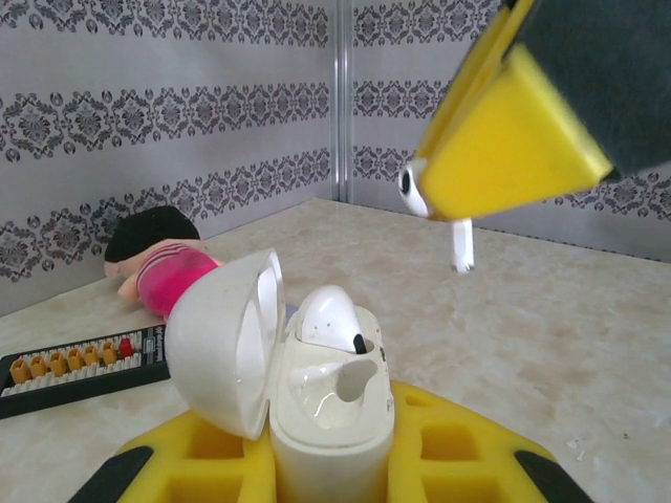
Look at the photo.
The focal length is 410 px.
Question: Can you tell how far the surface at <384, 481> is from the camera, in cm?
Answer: 6.4 centimetres.

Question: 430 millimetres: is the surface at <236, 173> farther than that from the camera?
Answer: Yes.

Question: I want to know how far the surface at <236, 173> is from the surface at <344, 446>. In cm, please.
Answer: 69.7 centimetres.

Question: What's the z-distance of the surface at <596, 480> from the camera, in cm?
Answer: 26.8 centimetres.

